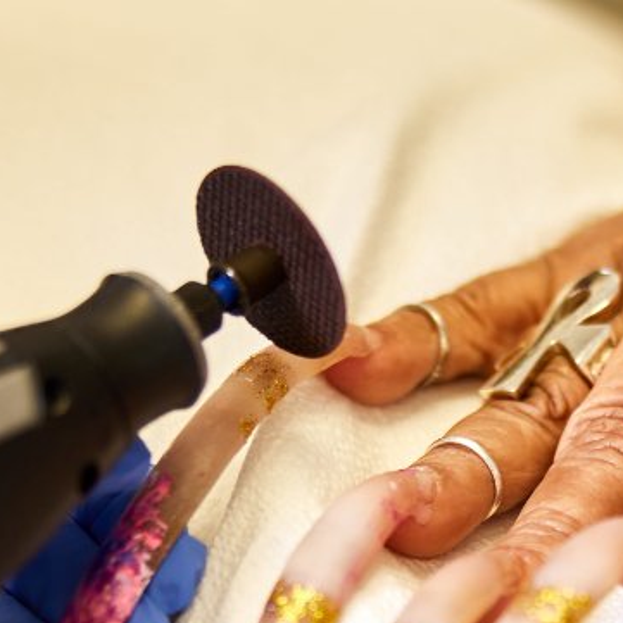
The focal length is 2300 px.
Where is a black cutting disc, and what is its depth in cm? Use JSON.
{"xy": [295, 245], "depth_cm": 36.2}
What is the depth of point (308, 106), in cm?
49.2
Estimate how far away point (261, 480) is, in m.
0.387
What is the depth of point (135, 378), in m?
0.332
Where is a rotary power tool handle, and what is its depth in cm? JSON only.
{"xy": [64, 444], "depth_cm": 32.2}
